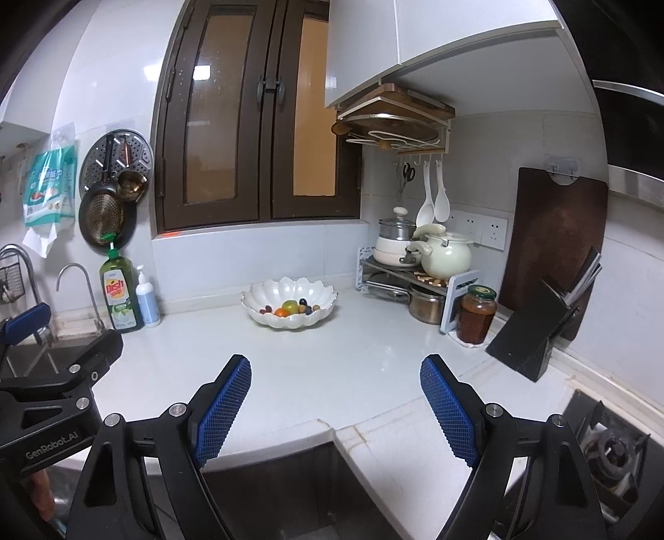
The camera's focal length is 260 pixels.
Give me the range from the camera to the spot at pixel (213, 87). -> It's about 24.0 in away.
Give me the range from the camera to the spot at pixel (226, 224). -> It's about 31.5 in away.
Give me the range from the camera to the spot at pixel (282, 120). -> It's about 29.7 in away.
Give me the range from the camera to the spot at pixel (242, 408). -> It's about 15.9 in away.
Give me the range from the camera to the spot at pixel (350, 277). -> It's about 39.5 in away.
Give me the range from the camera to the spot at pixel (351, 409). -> It's about 16.7 in away.
